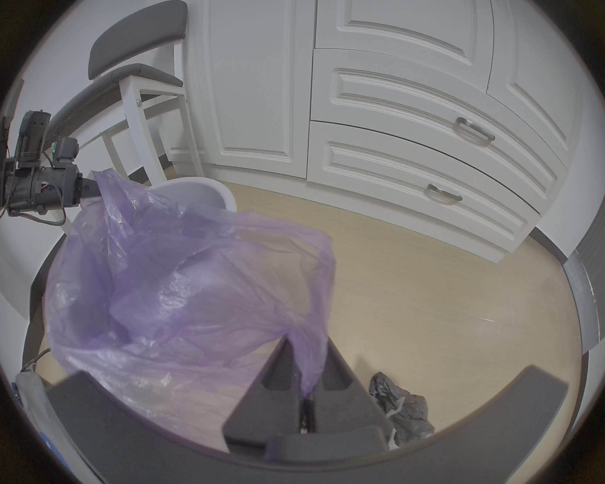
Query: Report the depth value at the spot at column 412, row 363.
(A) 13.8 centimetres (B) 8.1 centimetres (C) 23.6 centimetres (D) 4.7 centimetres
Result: C
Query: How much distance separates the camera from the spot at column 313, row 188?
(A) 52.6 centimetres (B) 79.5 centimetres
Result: A
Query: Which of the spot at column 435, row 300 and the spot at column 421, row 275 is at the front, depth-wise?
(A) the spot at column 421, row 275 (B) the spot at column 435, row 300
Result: B
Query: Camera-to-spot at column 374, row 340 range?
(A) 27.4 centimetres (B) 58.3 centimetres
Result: A
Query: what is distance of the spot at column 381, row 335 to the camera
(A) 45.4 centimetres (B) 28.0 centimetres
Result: B
